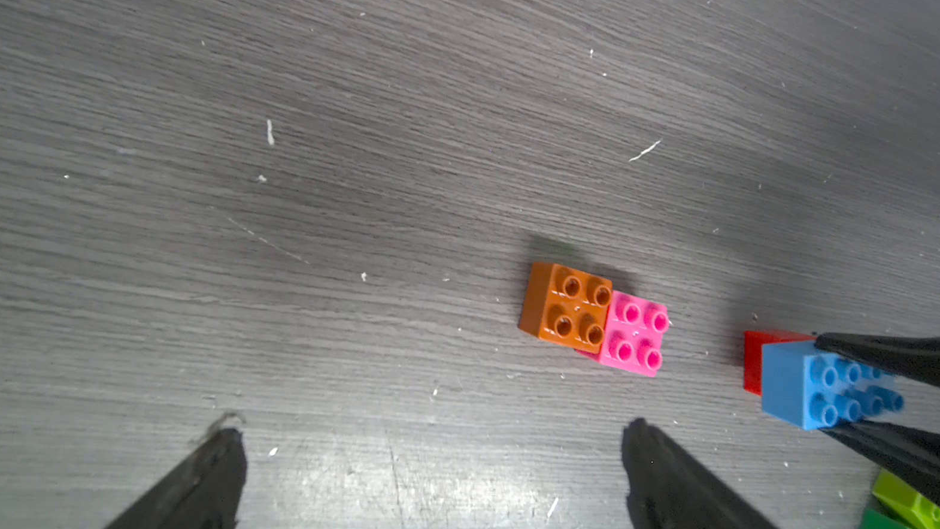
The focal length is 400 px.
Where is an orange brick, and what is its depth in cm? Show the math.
Location: (569, 296)
Edge pixels: (525, 297), (606, 315)
Size in the image = √((606 - 525)² + (315 - 297)²) = 83 px
Actual size ≈ 3.6 cm
Distance from the camera = focal length × actual size / size in the image = 400 × 3.6 / 83 = 17.3 cm
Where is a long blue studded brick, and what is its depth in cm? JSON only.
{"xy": [820, 389], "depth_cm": 18.0}
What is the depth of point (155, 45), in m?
0.15
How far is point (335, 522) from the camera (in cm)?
16.2
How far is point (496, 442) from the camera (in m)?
0.18
